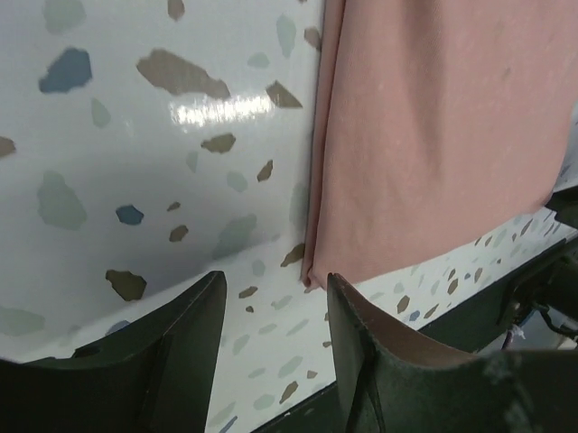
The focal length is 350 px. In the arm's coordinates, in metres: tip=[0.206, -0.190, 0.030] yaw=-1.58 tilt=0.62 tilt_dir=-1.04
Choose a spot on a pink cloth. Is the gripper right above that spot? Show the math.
Pink cloth: pixel (446, 96)
Going straight down, the gripper lands at: (250, 249)
Gap right in the picture ≈ 0.091 m
Gap up in the picture ≈ 0.065 m
Picture right, in the arm's axes = (cos(yaw), sin(yaw)) = (cos(-1.58), sin(-1.58)) = (-0.009, -1.000)
Picture up, in the arm's axes = (-sin(yaw), cos(yaw)) = (1.000, -0.009)
Move = gap right * picture right + gap up * picture up = 0.091 * (-0.009, -1.000) + 0.065 * (1.000, -0.009) = (0.064, -0.092) m
Target = tip + move = (0.206, -0.190) + (0.064, -0.092) = (0.270, -0.282) m
Length of the move = sqrt(0.064^2 + (-0.092)^2) = 0.112 m
Lined up (within 0.02 m)? 0.112 >= 0.02, so no
